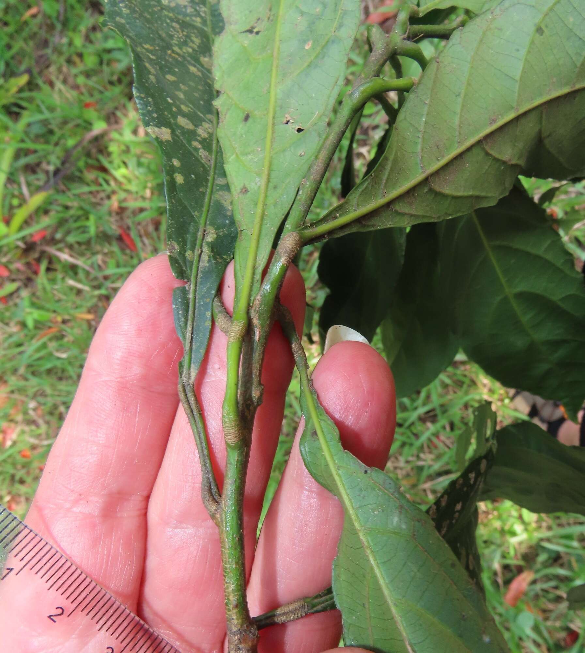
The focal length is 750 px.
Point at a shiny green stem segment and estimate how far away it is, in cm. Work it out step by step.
Pixel: (350, 108)
Edges: (284, 231), (409, 4)
Apparent size = √((409 − 284)² + (231 − 4)²) = 259 px
Actual size ≈ 4.1 cm
Depth = focal length × actual size / apparent size = 750 × 4.1 / 259 = 11.9 cm
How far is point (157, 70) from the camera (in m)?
0.12
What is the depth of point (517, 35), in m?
0.11
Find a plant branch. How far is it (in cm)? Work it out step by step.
Pixel: (335, 139)
Edges: (284, 231), (380, 78)
Apparent size = √((380 − 284)² + (231 − 78)²) = 181 px
Actual size ≈ 2.8 cm
Depth = focal length × actual size / apparent size = 750 × 2.8 / 181 = 11.6 cm
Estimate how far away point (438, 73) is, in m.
0.11
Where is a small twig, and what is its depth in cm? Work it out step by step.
Pixel: (202, 450)
Edges: (181, 378), (218, 525)
Apparent size = √((218 − 181)² + (525 − 378)²) = 152 px
Actual size ≈ 2.5 cm
Depth = focal length × actual size / apparent size = 750 × 2.5 / 152 = 12.3 cm
